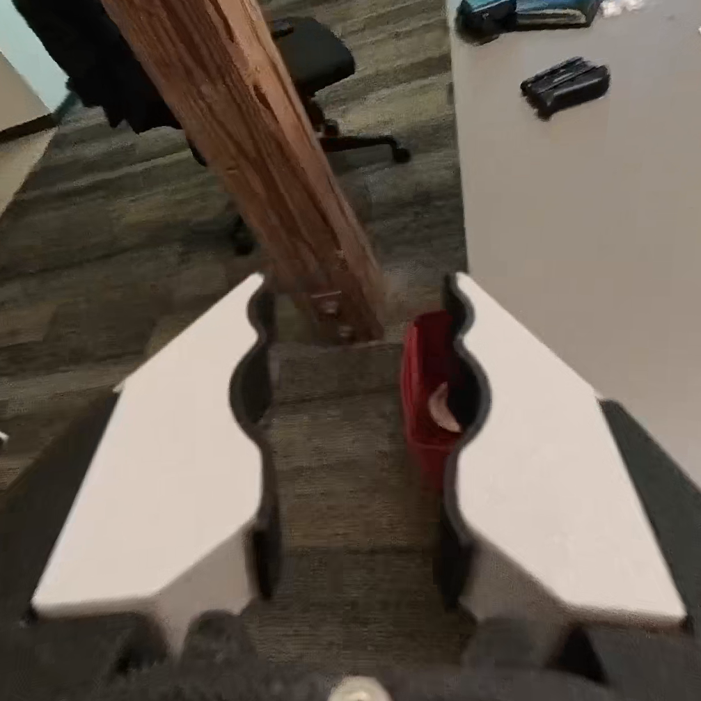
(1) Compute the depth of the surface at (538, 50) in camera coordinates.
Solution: About 74.5 centimetres from the camera.
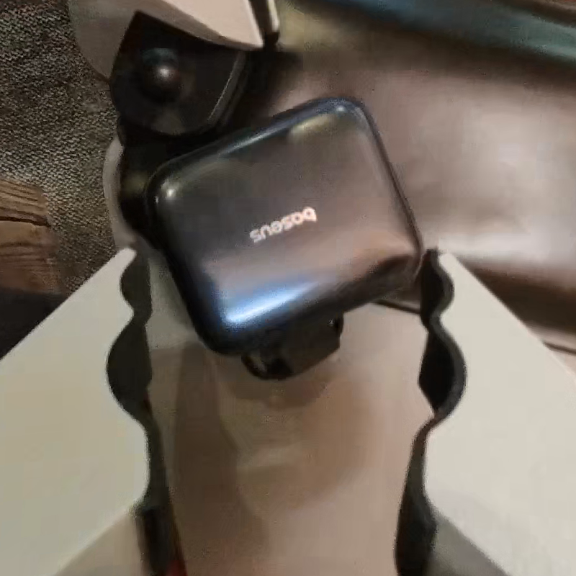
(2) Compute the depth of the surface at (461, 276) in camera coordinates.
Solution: About 11.8 centimetres from the camera.
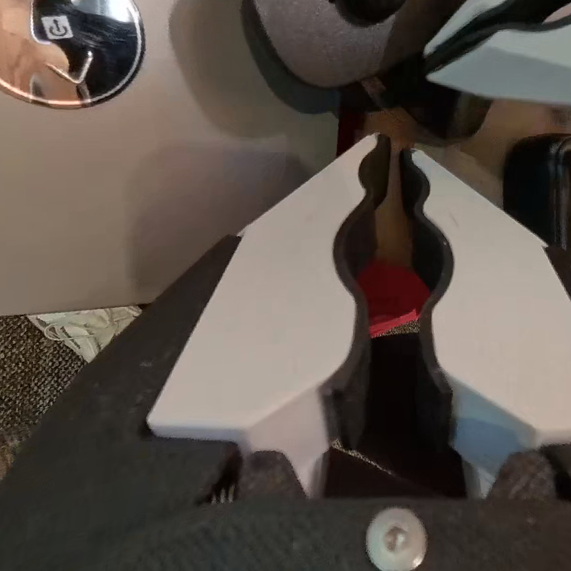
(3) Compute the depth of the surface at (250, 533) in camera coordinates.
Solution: About 5.8 centimetres from the camera.
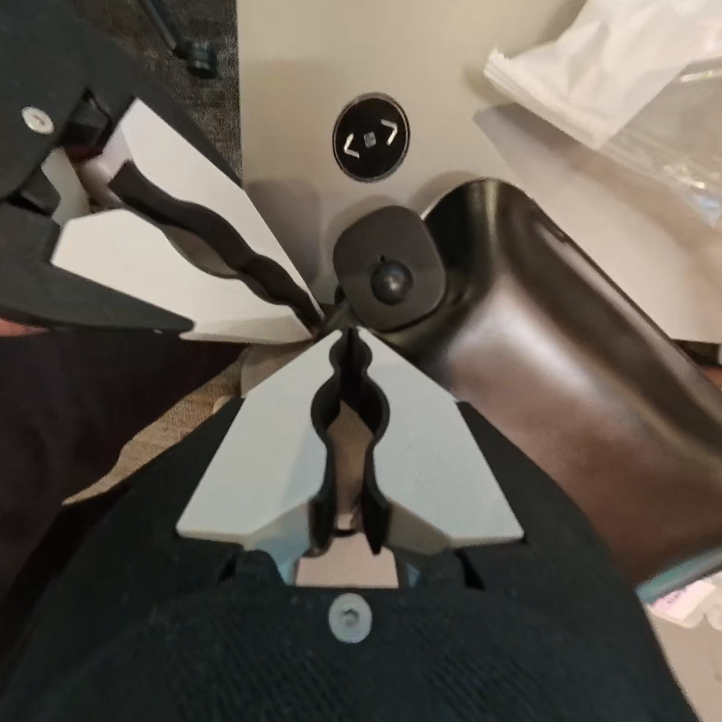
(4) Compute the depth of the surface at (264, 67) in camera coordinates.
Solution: About 16.5 centimetres from the camera.
